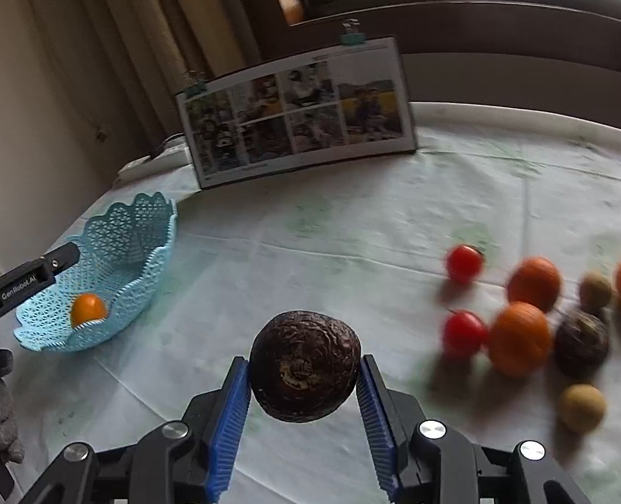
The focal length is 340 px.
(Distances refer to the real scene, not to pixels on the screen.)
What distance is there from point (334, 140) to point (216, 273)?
8.39 inches

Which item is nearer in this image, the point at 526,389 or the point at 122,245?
the point at 526,389

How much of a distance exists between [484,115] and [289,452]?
43.6 cm

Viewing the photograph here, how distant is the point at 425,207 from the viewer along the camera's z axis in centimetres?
29.5

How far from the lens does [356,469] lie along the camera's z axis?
5.83 inches

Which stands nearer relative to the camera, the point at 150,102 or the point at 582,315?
the point at 582,315

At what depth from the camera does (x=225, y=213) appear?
386 millimetres

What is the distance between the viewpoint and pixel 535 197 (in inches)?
10.44

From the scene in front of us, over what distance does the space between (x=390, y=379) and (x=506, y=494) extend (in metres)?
0.128

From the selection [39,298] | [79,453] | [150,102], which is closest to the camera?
[79,453]

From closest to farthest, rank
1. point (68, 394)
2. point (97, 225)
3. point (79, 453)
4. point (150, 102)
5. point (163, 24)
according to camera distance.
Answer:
1. point (79, 453)
2. point (68, 394)
3. point (97, 225)
4. point (163, 24)
5. point (150, 102)

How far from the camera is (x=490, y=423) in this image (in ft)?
0.474

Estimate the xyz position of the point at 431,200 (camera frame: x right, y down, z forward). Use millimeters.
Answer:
(112, -49, 301)

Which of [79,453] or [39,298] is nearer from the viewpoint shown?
[79,453]

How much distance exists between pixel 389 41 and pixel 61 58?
894 millimetres

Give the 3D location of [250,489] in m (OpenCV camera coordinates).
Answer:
(-0.033, 0.128, 0.151)

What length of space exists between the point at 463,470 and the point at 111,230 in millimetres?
427

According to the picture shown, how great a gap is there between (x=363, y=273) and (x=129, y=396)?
20.5 centimetres

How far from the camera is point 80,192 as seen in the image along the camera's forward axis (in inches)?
31.71

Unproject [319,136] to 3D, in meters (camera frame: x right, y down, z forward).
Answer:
(0.011, -0.141, 0.398)

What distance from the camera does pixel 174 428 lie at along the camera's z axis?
0.071 meters

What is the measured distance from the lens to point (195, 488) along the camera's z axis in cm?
5.6

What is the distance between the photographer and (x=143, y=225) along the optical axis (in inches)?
14.27
